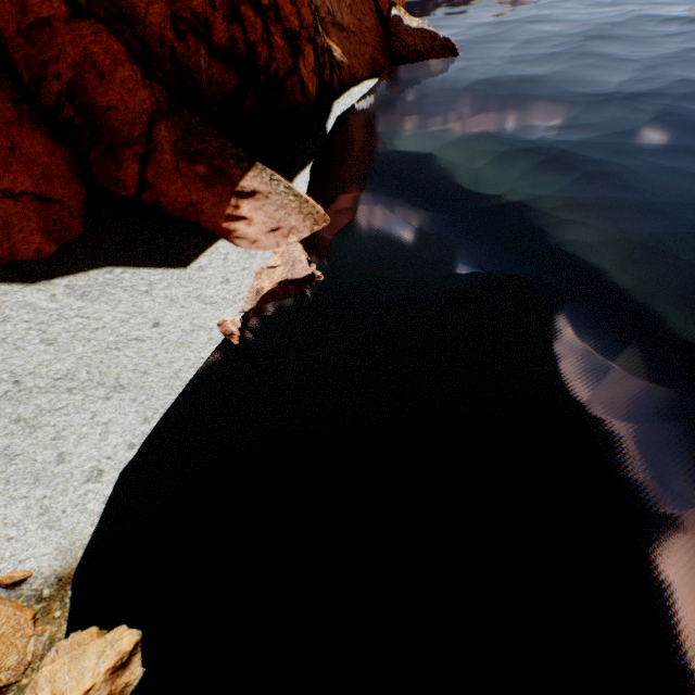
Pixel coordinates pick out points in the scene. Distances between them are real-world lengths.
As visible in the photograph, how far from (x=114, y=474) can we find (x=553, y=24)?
142 feet

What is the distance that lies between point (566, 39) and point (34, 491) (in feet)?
130

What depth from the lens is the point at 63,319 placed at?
8758mm

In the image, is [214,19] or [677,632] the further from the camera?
[214,19]

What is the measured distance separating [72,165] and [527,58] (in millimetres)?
28547

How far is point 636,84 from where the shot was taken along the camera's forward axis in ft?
63.8

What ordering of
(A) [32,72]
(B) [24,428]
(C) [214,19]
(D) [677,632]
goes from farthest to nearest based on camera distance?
1. (C) [214,19]
2. (A) [32,72]
3. (B) [24,428]
4. (D) [677,632]

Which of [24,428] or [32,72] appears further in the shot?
[32,72]

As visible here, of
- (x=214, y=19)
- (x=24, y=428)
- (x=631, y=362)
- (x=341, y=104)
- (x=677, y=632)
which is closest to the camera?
(x=677, y=632)

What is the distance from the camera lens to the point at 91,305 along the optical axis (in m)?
9.13

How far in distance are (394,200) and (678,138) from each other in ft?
43.2

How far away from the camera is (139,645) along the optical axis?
5.55 m

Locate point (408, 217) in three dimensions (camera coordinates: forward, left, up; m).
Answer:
(12.67, -2.24, 4.73)

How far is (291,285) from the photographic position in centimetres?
1041

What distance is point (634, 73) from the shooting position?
20594 mm

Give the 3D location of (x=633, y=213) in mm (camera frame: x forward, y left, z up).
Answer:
(11922, -9817, 4601)

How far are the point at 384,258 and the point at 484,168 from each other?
23.8ft

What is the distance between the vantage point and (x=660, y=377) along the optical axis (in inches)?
313

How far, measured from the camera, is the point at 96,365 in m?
8.44

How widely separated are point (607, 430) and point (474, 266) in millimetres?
5692

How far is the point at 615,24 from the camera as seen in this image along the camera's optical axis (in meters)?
28.0

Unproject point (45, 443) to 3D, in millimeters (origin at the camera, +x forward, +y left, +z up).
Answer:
(7328, 6378, -2027)

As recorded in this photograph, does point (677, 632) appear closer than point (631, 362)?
Yes
